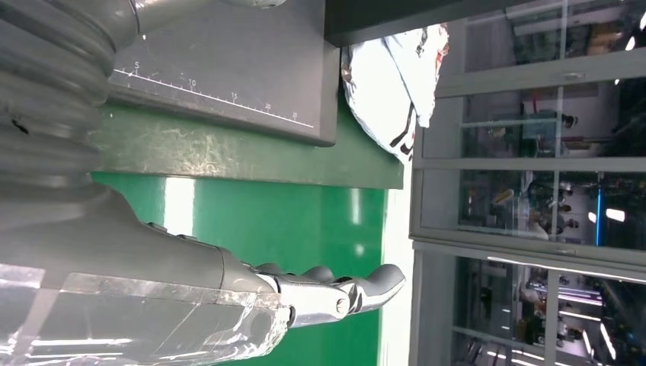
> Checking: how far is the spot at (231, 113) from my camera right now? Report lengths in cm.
approx. 34.1 cm
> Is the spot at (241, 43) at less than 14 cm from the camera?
no
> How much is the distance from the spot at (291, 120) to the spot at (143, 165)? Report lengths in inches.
approx. 7.0 in
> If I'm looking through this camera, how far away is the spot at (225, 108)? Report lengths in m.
approx. 0.335 m
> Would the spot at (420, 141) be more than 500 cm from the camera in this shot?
no
